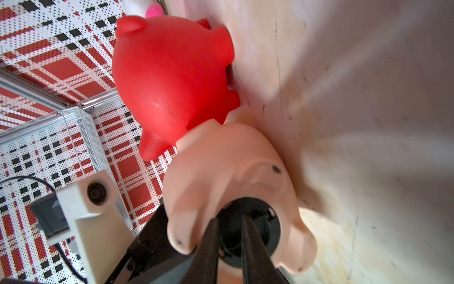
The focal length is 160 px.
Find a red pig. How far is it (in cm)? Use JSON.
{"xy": [172, 56], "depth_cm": 11.5}
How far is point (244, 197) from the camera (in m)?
0.092
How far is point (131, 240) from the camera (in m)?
0.167
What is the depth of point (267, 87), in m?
0.113
